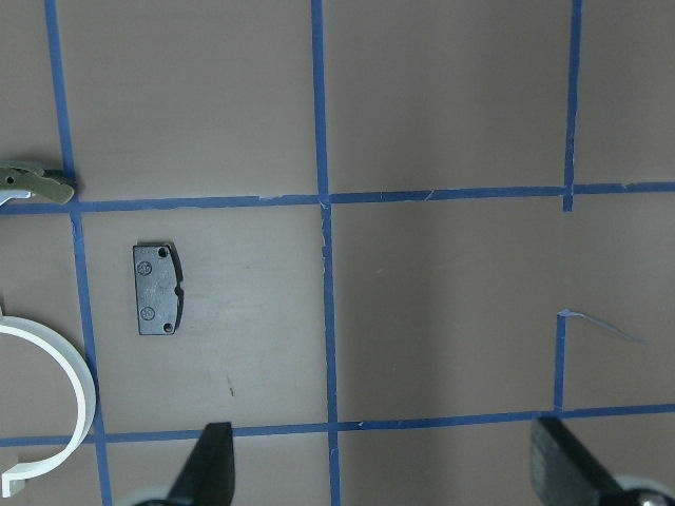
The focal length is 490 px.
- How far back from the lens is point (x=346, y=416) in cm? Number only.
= 51.4
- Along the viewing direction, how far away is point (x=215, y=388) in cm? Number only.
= 50.3
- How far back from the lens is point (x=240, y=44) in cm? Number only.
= 45.2
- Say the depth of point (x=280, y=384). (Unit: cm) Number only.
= 50.6
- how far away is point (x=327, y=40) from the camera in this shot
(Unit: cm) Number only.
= 45.5
